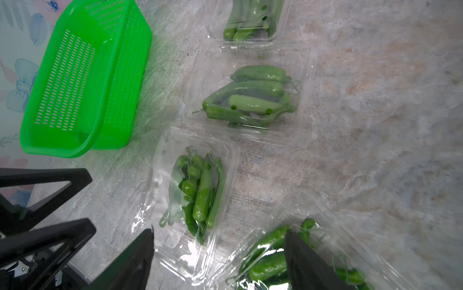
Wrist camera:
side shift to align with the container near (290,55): 0.117 metres to the right
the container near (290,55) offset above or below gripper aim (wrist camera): 0.091 metres up
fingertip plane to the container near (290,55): 0.255 metres
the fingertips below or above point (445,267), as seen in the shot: above
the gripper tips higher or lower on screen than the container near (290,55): lower
